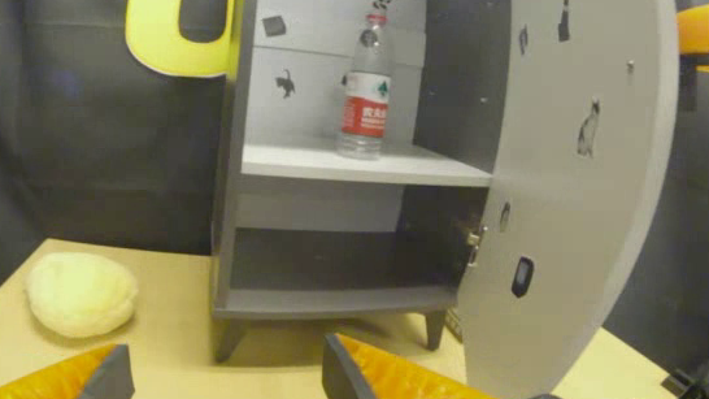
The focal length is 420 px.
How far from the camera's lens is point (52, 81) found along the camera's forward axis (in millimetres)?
579

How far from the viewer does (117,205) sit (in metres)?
0.71

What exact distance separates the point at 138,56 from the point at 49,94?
0.19 m

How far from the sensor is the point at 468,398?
10.9 centimetres

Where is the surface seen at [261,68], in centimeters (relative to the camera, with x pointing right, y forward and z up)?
(-13.0, 56.8, 21.7)

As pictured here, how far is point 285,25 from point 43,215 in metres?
0.62

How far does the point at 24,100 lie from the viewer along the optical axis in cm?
56.6

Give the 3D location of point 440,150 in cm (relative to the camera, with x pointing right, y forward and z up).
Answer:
(12.7, 59.0, 7.6)

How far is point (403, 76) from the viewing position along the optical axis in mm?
636

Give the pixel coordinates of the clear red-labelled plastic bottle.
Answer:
(364, 92)

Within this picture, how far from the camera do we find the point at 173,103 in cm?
68.8

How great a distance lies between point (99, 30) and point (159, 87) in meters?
0.17

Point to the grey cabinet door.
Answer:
[574,99]

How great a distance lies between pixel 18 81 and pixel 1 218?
1.095 ft

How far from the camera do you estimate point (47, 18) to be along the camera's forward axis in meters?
0.54

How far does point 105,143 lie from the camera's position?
0.66 metres
